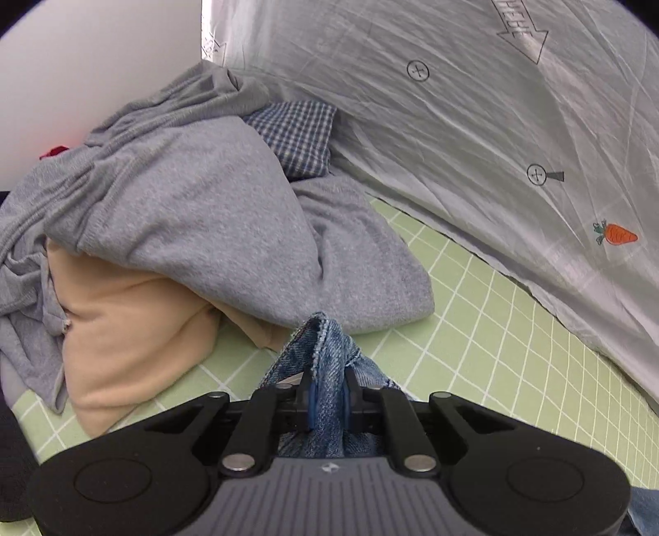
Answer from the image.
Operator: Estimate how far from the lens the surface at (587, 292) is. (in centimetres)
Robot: Approximately 32.1 cm.
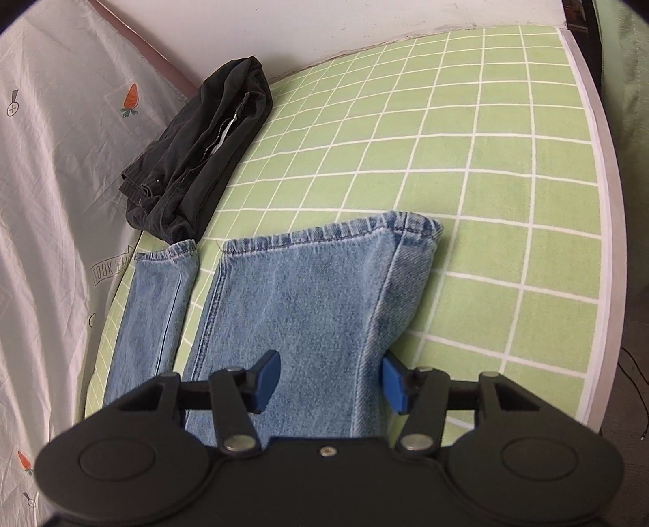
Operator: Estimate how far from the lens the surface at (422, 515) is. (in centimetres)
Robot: Approximately 3.7 cm.
